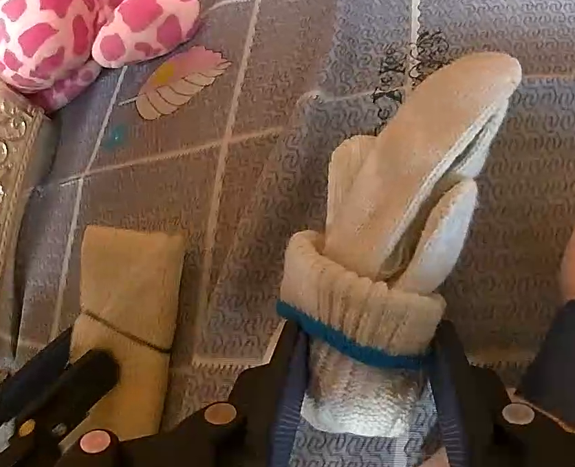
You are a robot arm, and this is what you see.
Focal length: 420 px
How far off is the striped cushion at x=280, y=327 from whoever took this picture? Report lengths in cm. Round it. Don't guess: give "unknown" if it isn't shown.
unknown
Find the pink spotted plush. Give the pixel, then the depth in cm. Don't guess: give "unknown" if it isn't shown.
x=54, y=16, 20 cm
